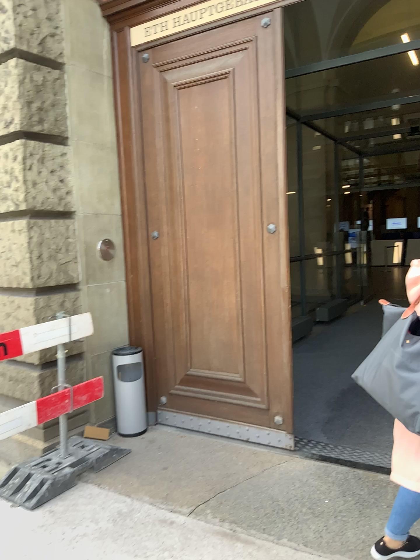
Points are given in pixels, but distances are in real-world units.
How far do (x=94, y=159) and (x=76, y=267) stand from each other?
31.2 inches

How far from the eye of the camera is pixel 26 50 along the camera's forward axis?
3.00 metres

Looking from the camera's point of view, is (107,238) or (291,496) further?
(107,238)

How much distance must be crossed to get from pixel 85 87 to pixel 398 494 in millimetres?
3143

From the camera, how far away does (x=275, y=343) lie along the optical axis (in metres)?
3.06

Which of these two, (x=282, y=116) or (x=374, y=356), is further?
(x=282, y=116)

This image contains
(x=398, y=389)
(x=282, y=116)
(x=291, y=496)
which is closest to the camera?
(x=398, y=389)

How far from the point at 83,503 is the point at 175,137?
7.91 ft

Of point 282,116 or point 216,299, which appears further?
point 216,299

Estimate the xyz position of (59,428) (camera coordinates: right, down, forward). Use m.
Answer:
(-0.97, 0.96, 2.98)

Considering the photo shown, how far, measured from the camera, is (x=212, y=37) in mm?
3102

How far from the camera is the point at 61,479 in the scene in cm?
279

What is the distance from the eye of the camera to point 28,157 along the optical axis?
3043mm

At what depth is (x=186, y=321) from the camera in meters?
3.44

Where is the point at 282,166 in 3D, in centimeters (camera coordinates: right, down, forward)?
(45, -71, 295)

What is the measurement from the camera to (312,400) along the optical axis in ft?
13.5

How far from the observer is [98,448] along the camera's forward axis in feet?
10.2

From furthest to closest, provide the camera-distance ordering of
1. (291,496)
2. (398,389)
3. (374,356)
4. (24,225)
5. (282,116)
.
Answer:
(24,225) > (282,116) > (291,496) > (374,356) > (398,389)

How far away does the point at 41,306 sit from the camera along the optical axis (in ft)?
10.2

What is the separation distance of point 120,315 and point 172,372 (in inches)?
23.2

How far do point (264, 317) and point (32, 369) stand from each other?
1605mm

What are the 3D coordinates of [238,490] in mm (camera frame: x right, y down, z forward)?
(155, 1191, 2629)

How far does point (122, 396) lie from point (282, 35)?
2607mm
